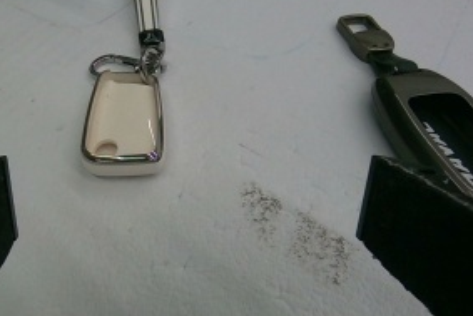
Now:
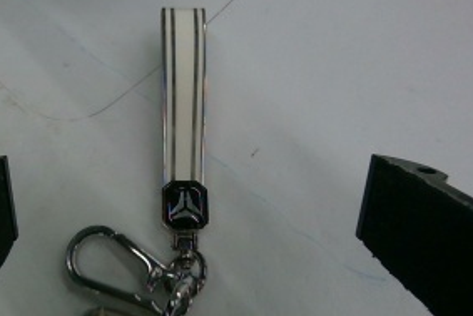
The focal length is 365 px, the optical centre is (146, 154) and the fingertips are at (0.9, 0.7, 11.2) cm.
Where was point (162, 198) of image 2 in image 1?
[139, 36]
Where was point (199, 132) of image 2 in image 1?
[155, 7]
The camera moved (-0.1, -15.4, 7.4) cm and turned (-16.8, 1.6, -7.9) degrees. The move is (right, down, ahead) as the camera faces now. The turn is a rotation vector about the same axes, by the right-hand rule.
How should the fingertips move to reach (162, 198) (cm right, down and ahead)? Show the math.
Match in image 1: (139, 36)
Lens distortion: small
Corrected for the turn = (139, 36) rotated by (16.8, -1.6, 7.9) degrees = (154, -99)
Disparity in y = -99 - 198 = -297 px
Pixels from centre = -99 - 154 = -253 px
Depth = (focal length × move down - pixels from centre × move ahead) / disparity = (365 × (-15.4) - (-253) × 7.4) / (-297) = (-5621 - (-1872.2)) / (-297) = -3748.8 / (-297) = 12.6 cm
Right of the camera = (x - centre x) × depth / focal length = (162 - 146) × 12.6 / 365 = 0.6 cm
Down from the camera = (y - centre y) × depth / focal length = (198 - 154) × 12.6 / 365 = 1.5 cm
Offset = (right, down, depth) - fingertips = (0.6, 1.5, 12.6) - (0.9, 0.7, 11.2) = (-0.3, 0.8, 1.4) cm
Between the fingers? maybe
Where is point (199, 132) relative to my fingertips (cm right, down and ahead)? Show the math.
Match in image 1: (155, 7)
Lens distortion: small
Corrected for the turn = (155, 7) rotated by (16.8, -1.6, 7.9) degrees = (178, -135)
Disparity in y = -135 - 132 = -267 px
Pixels from centre = -135 - 154 = -289 px
Depth = (focal length × move down - pixels from centre × move ahead) / disparity = (365 × (-15.4) - (-289) × 7.4) / (-267) = (-5621 - (-2138.6)) / (-267) = -3482.4 / (-267) = 13.0 cm
Right of the camera = (x - centre x) × depth / focal length = (199 - 146) × 13.0 / 365 = 1.9 cm
Down from the camera = (y - centre y) × depth / focal length = (132 - 154) × 13.0 / 365 = -0.8 cm
Offset = (right, down, depth) - fingertips = (1.9, -0.8, 13.0) - (0.9, 0.7, 11.2) = (1.0, -1.5, 1.8) cm
Between the fingers? no
